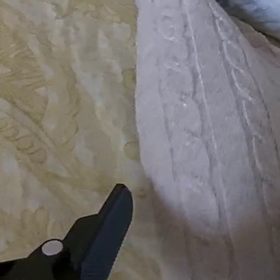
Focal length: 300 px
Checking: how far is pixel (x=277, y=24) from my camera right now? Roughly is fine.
It's 23 centimeters away.
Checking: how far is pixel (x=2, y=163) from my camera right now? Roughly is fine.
It's 12 centimeters away.
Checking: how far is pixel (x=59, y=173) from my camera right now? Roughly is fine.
It's 13 centimeters away.
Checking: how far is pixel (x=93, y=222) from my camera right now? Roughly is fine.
It's 9 centimeters away.
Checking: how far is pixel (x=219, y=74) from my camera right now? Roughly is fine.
It's 13 centimeters away.
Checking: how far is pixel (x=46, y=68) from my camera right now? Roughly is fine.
It's 15 centimeters away.
